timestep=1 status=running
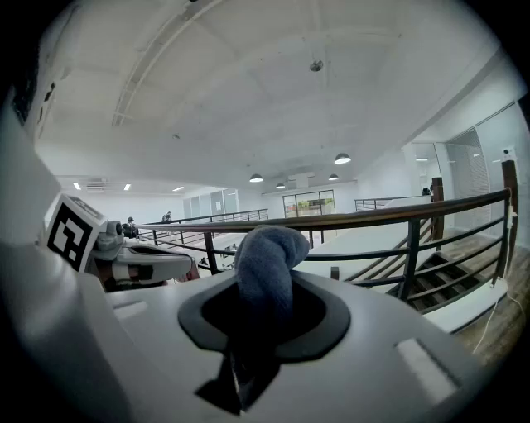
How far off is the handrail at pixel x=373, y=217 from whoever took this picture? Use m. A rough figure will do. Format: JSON {"answer_m": 0.5}
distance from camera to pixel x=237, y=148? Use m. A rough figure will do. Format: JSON {"answer_m": 4.1}
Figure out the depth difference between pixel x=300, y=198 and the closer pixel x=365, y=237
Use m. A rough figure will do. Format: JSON {"answer_m": 6.5}
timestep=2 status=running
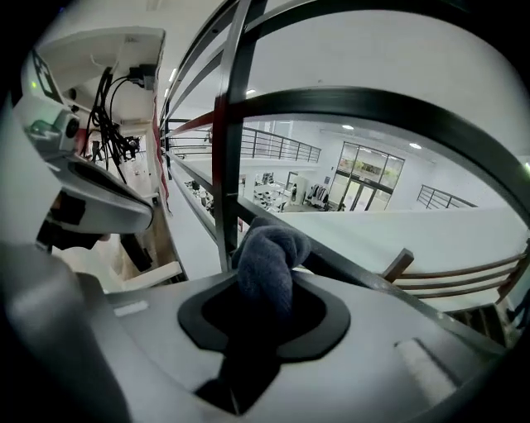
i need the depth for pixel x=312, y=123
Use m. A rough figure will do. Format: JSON {"answer_m": 5.3}
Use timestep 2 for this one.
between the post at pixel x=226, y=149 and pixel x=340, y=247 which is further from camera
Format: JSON {"answer": "pixel x=340, y=247"}
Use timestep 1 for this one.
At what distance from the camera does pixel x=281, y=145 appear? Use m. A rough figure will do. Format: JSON {"answer_m": 4.4}
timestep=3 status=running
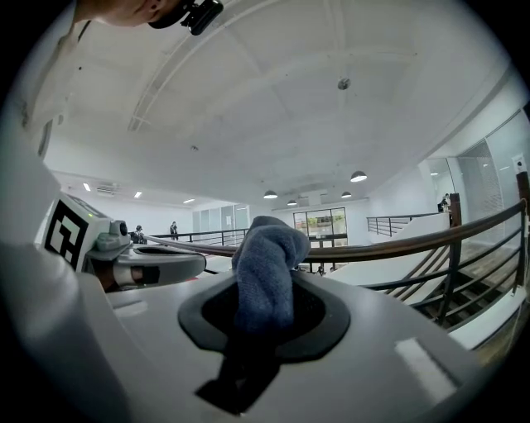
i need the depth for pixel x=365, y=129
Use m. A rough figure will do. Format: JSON {"answer_m": 2.7}
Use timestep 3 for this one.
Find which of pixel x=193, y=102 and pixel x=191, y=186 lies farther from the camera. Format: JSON {"answer": "pixel x=191, y=186"}
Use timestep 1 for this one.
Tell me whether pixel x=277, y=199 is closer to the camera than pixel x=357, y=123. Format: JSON {"answer": false}
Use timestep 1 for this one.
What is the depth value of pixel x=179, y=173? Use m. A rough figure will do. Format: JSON {"answer_m": 3.1}
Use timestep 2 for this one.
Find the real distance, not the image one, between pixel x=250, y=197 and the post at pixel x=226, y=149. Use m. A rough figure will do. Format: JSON {"answer_m": 4.1}
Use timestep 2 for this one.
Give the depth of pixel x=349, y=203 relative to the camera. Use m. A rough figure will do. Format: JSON {"answer_m": 6.6}
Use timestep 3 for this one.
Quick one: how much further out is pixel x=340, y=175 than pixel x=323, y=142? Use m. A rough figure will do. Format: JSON {"answer_m": 1.9}
